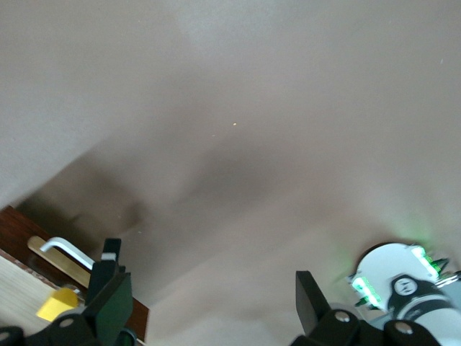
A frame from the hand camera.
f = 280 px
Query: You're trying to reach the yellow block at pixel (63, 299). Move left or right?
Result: left
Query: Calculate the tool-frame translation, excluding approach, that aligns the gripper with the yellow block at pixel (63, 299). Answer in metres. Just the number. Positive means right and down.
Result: -0.269, 0.183
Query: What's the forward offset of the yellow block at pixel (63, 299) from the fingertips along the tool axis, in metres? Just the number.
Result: 0.280
